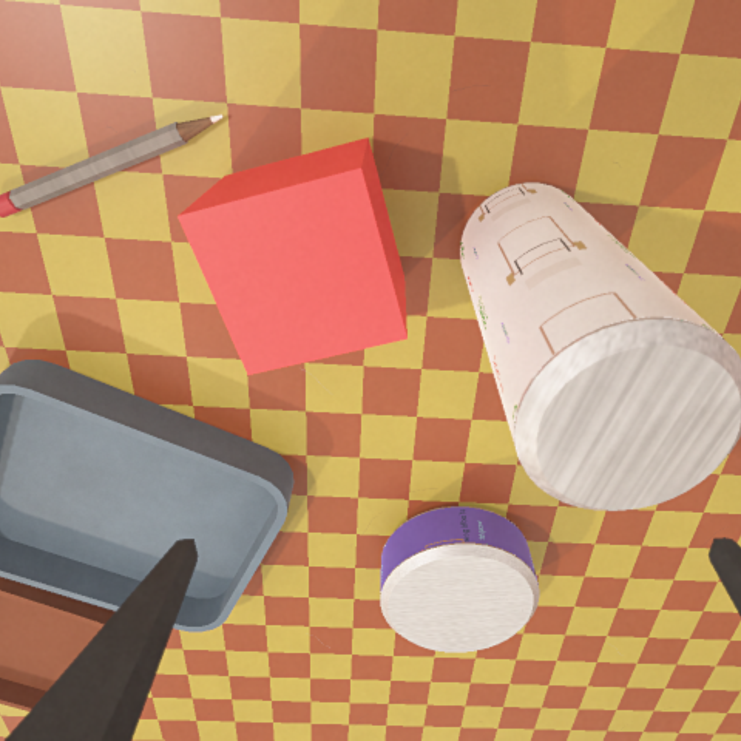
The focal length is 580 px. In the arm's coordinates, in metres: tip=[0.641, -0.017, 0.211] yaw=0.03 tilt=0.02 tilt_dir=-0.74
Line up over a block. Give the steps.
Block: at (301, 258)
Where the gripper would land: (421, 272)
Error right in the image ≈ -0.041 m
Error up in the image ≈ 0.027 m
Image right, in the arm's axes = (cos(yaw), sin(yaw)) = (cos(0.03), sin(0.03)) = (1.000, 0.030)
Image up, in the arm's axes = (-sin(yaw), cos(yaw)) = (-0.030, 1.000)
Move = error right × image right + error up × image up = -0.041 × (1.000, 0.030) + 0.027 × (-0.030, 1.000) = (-0.042, 0.026) m
New position = tip + move = (0.641, -0.017) + (-0.042, 0.026) = (0.599, 0.009) m
Length of the move = √((-0.042)² + 0.026²) = 0.049 m
Lined up already (within 0.02 m)? 0.049 ≥ 0.02, so no
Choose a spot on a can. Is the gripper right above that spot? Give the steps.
Can: at (596, 357)
Where the gripper would land: (421, 272)
Error right in the image ≈ 0.030 m
Error up in the image ≈ 0.032 m (measured parallel to the ground, though from here the point appears below the landing spot)
Image right, in the arm's axes = (cos(yaw), sin(yaw)) = (cos(0.03), sin(0.03)) = (1.000, 0.030)
Image up, in the arm's axes = (-sin(yaw), cos(yaw)) = (-0.030, 1.000)
Move = error right × image right + error up × image up = 0.030 × (1.000, 0.030) + 0.032 × (-0.030, 1.000) = (0.029, 0.033) m
New position = tip + move = (0.641, -0.017) + (0.029, 0.033) = (0.670, 0.016) m
Length of the move = √(0.029² + 0.033²) = 0.044 m
Lined up (within 0.02 m)? 0.044 ≥ 0.02, so no
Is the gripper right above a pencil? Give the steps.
Pencil: at (99, 165)
Where the gripper would land: (421, 272)
Error right in the image ≈ -0.123 m
Error up in the image ≈ 0.047 m
Image right, in the arm's axes = (cos(yaw), sin(yaw)) = (cos(0.03), sin(0.03)) = (1.000, 0.030)
Image up, in the arm's axes = (-sin(yaw), cos(yaw)) = (-0.030, 1.000)
Move = error right × image right + error up × image up = -0.123 × (1.000, 0.030) + 0.047 × (-0.030, 1.000) = (-0.124, 0.043) m
New position = tip + move = (0.641, -0.017) + (-0.124, 0.043) = (0.517, 0.026) m
Length of the move = √((-0.124)² + 0.043²) = 0.131 m
Lined up (within 0.02 m)? 0.131 ≥ 0.02, so no
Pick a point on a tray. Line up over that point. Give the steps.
Tray: at (108, 493)
Where the gripper would land: (421, 272)
Error right in the image ≈ -0.163 m
Error up in the image ≈ -0.120 m
Image right, in the arm's axes = (cos(yaw), sin(yaw)) = (cos(0.03), sin(0.03)) = (1.000, 0.030)
Image up, in the arm's axes = (-sin(yaw), cos(yaw)) = (-0.030, 1.000)
Move = error right × image right + error up × image up = -0.163 × (1.000, 0.030) + (-0.120) × (-0.030, 1.000) = (-0.159, -0.125) m
New position = tip + move = (0.641, -0.017) + (-0.159, -0.125) = (0.482, -0.142) m
Length of the move = √((-0.159)² + (-0.125)²) = 0.202 m
Lined up already (within 0.02 m)? 0.202 ≥ 0.02, so no
